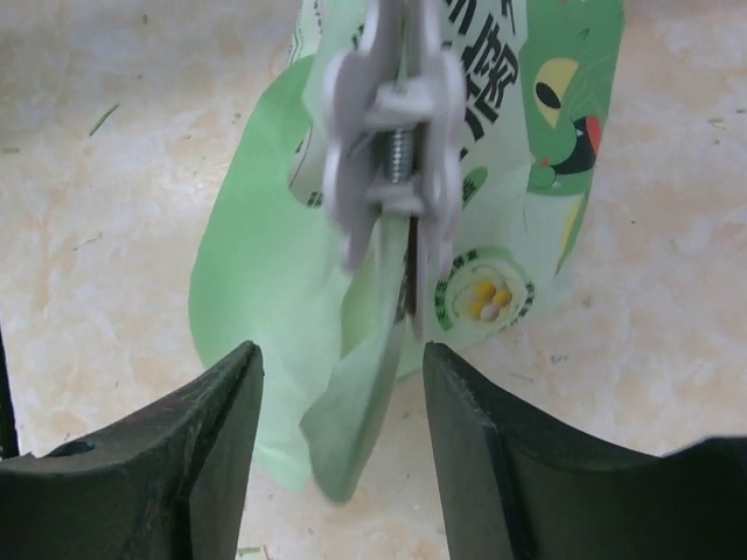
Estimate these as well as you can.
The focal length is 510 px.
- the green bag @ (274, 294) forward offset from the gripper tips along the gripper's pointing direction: 0.03 metres
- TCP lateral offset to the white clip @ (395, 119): right: 0.01 metres
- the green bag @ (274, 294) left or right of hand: left
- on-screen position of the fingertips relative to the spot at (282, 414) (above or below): above
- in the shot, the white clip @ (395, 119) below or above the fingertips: above
